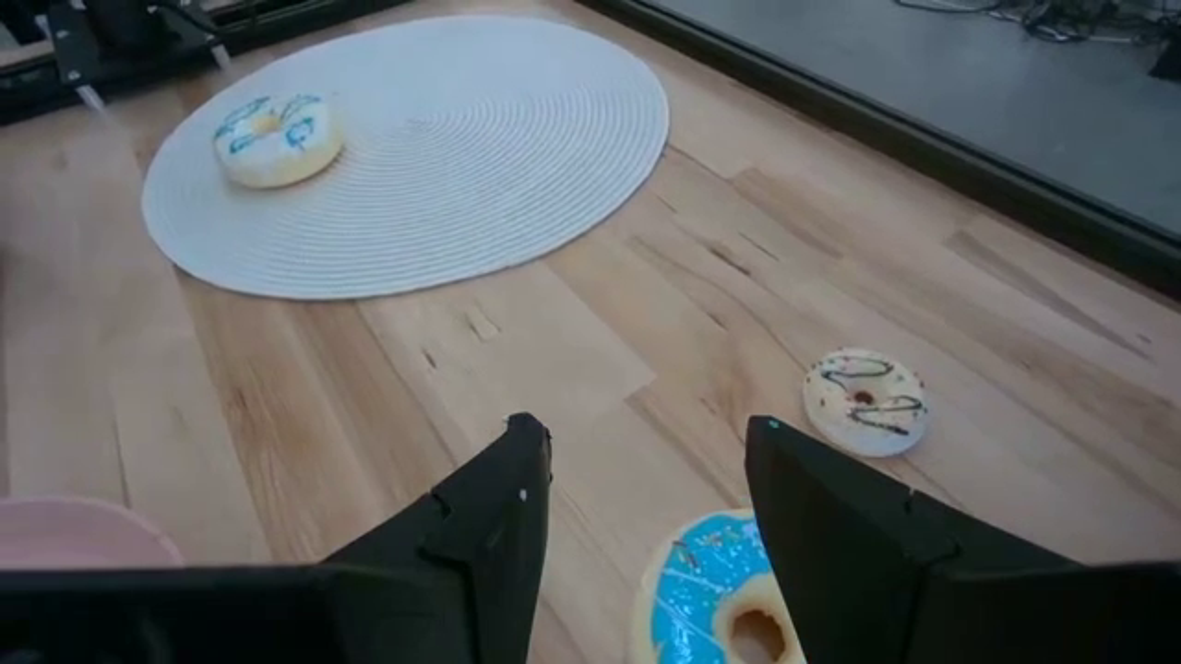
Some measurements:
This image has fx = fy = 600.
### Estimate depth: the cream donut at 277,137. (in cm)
Somewhere near 38.0 cm.

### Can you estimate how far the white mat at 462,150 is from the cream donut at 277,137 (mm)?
Estimated: 116 mm.

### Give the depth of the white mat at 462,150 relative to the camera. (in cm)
Depth: 41.1 cm.

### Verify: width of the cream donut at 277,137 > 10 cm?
No

